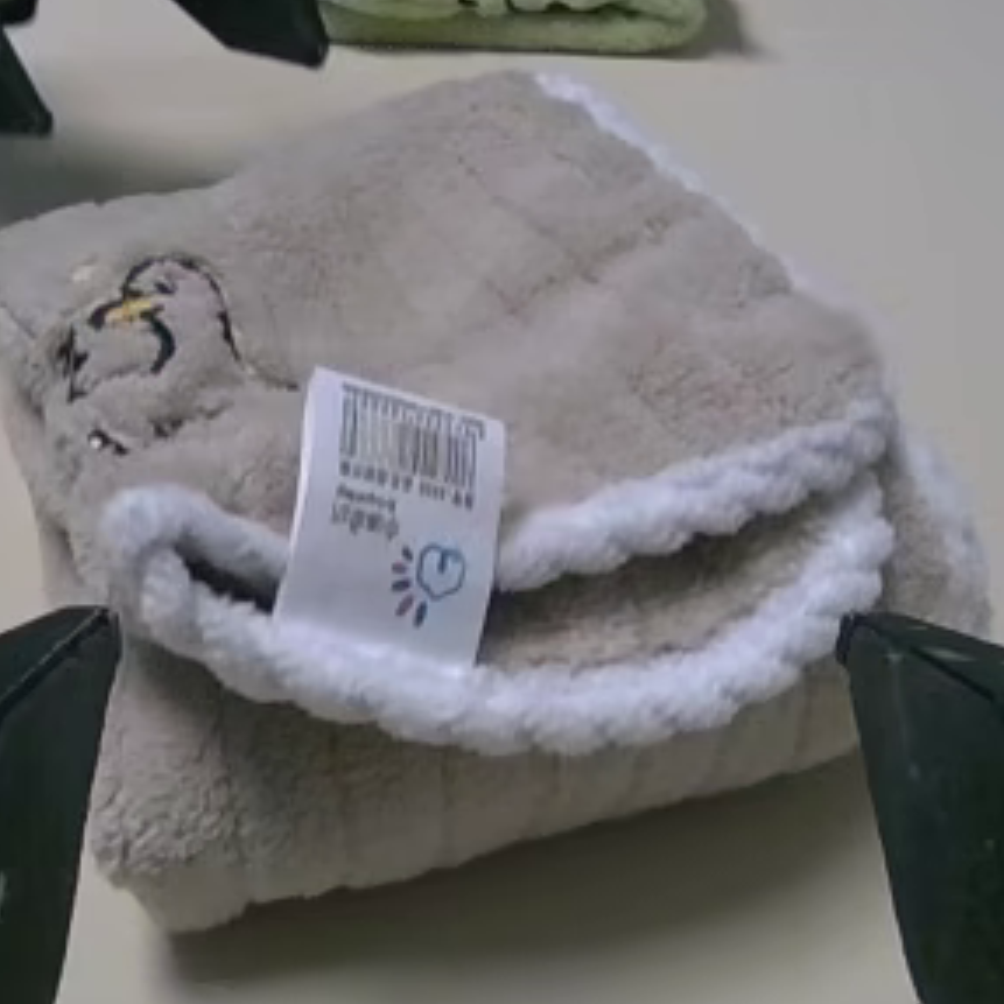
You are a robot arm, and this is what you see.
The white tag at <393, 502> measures 2.4 cm across.
